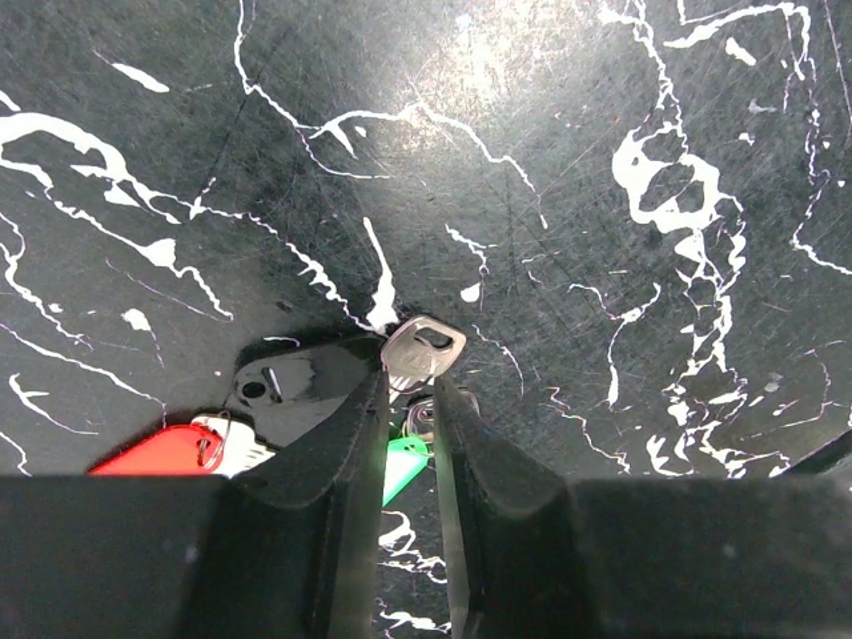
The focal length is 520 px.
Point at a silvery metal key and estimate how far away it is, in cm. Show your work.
Pixel: (413, 360)
Endpoints: (387, 369), (455, 328)
Size in the image = √((455 - 387)² + (369 - 328)²) = 79 px
Actual size ≈ 2.4 cm
Depth = focal length × actual size / size in the image = 520 × 2.4 / 79 = 15.8 cm
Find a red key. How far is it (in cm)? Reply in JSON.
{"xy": [188, 449], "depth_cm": 15.6}
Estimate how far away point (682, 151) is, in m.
0.141
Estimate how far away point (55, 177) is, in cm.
11.3
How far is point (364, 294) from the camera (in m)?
0.145
